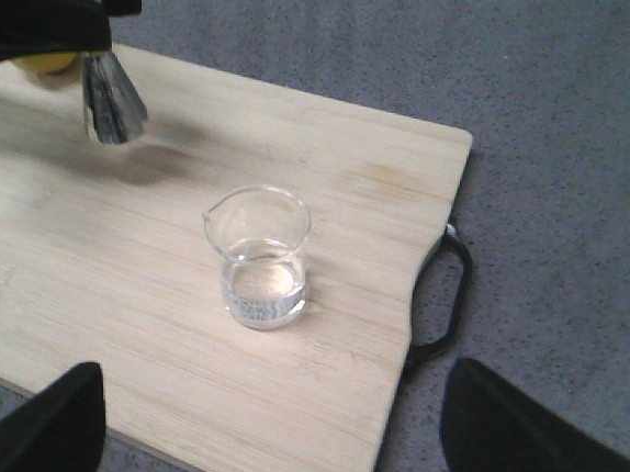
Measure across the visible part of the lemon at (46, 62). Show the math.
True size ≈ 4.1 cm
Opposite edges: (17, 65), (73, 61)
Size in the image = √((73 − 17)² + (65 − 61)²) = 56 px
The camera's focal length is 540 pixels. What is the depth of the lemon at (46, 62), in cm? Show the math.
Depth = focal length × true size ÷ size in the image = 540 × 4.1 ÷ 56 = 39.5 cm
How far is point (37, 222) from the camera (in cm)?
33.5
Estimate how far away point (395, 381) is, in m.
0.262
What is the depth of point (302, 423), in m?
0.249
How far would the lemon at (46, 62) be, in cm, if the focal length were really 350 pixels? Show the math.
Depth = focal length × true size ÷ size in the image = 350 × 4.1 ÷ 56 = 25.6 cm
